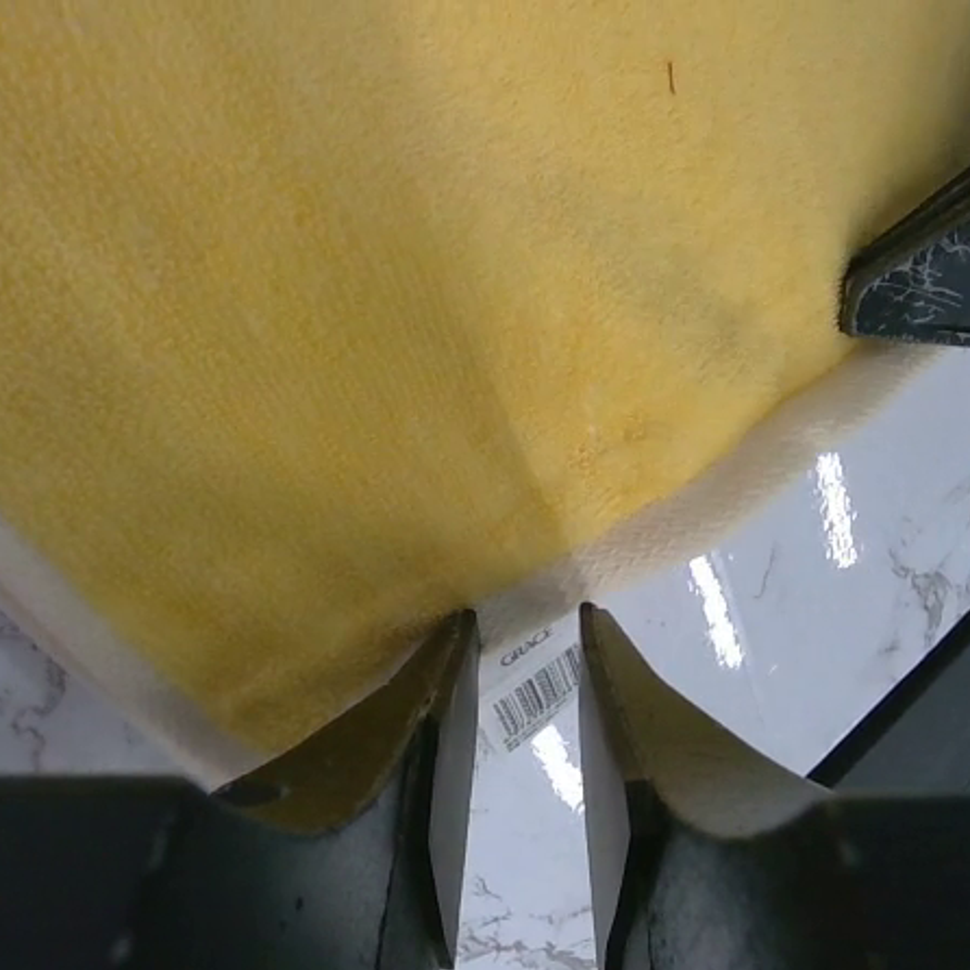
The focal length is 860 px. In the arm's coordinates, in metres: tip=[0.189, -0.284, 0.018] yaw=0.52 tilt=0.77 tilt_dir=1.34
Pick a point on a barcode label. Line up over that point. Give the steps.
Barcode label: at (531, 692)
Spot straight below the gripper: (491, 609)
Offset right in the picture ≈ 0.010 m
Offset up in the picture ≈ -0.022 m
Picture right, in the arm's axes = (cos(yaw), sin(yaw)) = (cos(0.52), sin(0.52)) = (0.868, 0.497)
Picture up, in the arm's axes = (-sin(yaw), cos(yaw)) = (-0.497, 0.868)
Move = offset right · picture right + offset up · picture up = 0.010 · (0.868, 0.497) + (-0.022) · (-0.497, 0.868) = (0.020, -0.014) m
New position = tip + move = (0.189, -0.284) + (0.020, -0.014) = (0.209, -0.298) m
Distance to move = √(0.020² + (-0.014)²) = 0.024 m
Already lined up (within 0.02 m)? 0.024 ≥ 0.02, so no
